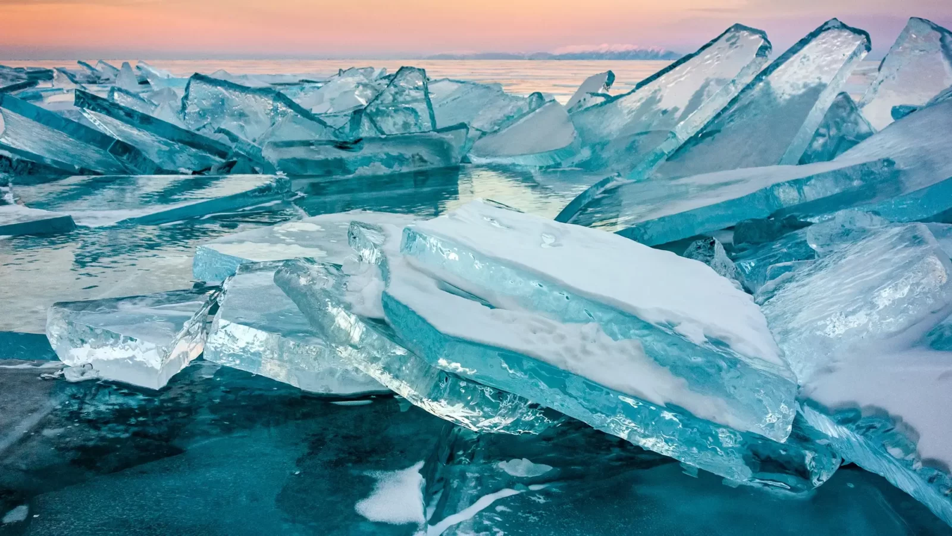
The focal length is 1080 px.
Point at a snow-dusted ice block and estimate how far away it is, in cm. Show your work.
Pixel: (617, 313)
Edge pixels: (409, 227), (794, 393)
Size in the image = √((794 − 409)² + (393 − 227)²) = 419 px
Real size ≈ 119.3 cm
Distance = focal length × real size ÷ size in the image = 1080 × 119.3 ÷ 419 = 307.5 cm
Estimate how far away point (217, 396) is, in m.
3.32
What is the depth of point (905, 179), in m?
4.41
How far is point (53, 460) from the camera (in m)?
3.00
